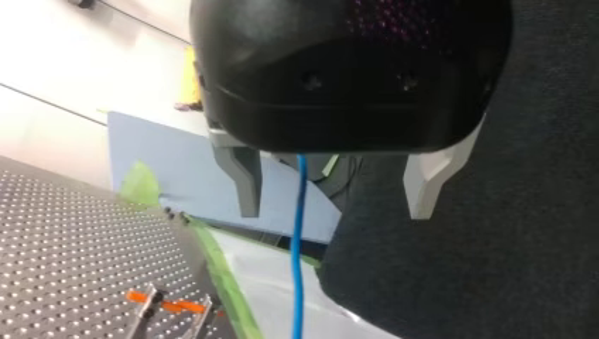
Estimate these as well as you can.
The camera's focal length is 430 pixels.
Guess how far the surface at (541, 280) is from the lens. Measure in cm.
About 68.4 cm
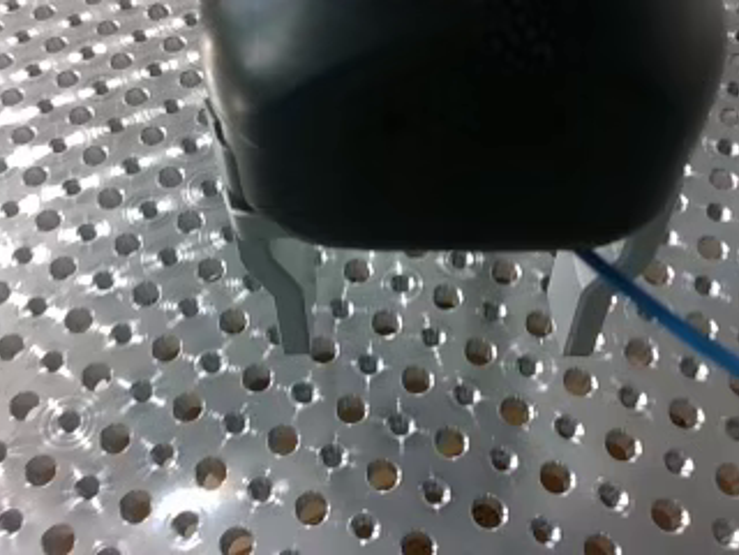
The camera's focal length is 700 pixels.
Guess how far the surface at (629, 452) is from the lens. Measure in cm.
About 18.3 cm
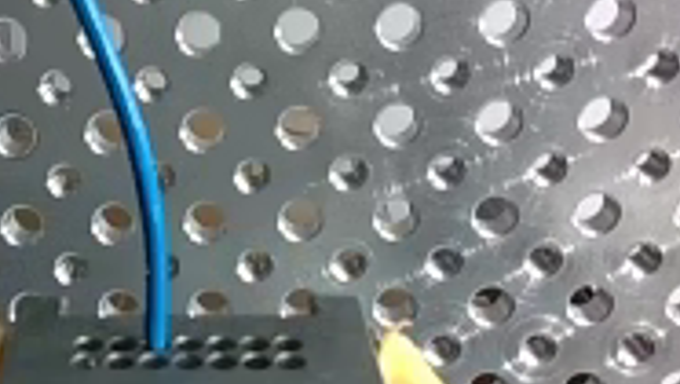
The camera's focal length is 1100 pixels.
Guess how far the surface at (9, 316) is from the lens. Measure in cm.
About 23.5 cm
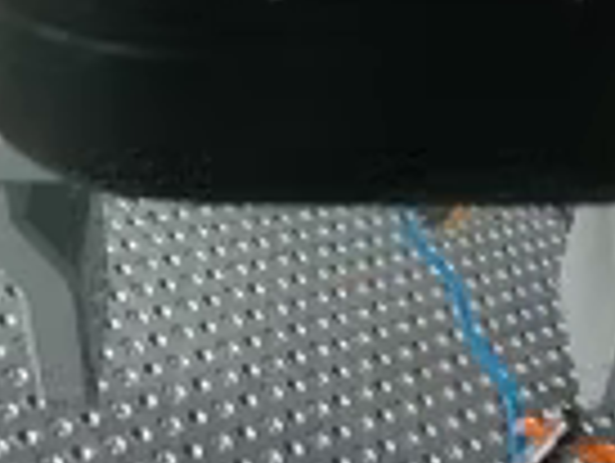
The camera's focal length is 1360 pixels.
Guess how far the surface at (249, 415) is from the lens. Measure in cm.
About 52.6 cm
